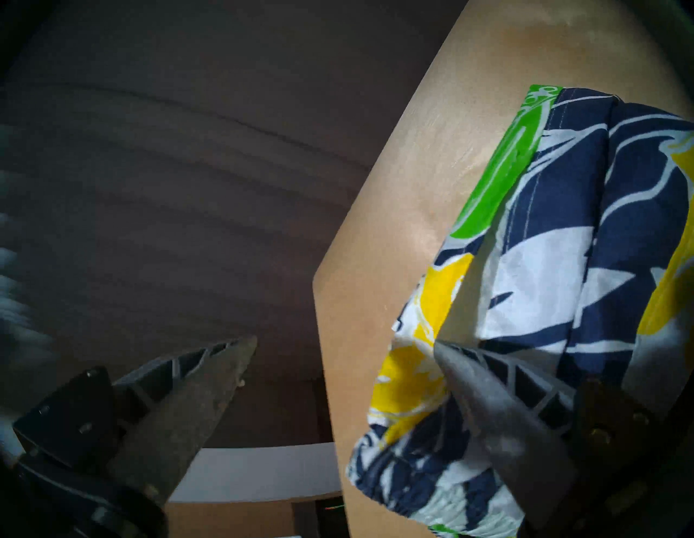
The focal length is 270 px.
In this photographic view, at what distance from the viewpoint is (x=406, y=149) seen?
0.297m

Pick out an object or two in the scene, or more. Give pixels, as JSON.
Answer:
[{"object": "floral shorts", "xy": [545, 263]}]

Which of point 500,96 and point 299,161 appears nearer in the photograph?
point 500,96

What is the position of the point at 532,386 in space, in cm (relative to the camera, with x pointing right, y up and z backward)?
(5.5, -3.4, -6.8)

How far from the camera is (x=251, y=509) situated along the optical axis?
3.849 feet

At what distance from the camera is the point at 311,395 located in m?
2.088

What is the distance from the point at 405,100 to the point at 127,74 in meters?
0.804

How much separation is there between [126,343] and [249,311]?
832 mm

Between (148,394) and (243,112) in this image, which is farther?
(243,112)

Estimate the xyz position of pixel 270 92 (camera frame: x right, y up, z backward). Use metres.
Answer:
(-0.200, 0.486, -0.683)

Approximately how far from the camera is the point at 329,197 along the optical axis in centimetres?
94.5

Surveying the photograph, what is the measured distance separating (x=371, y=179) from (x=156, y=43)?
713mm

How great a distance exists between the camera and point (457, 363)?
0.304ft

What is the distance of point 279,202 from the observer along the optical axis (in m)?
0.923

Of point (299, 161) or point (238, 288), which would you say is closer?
point (299, 161)

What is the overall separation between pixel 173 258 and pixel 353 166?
0.792m

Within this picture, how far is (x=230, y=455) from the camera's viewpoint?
0.948m

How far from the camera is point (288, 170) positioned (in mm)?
850
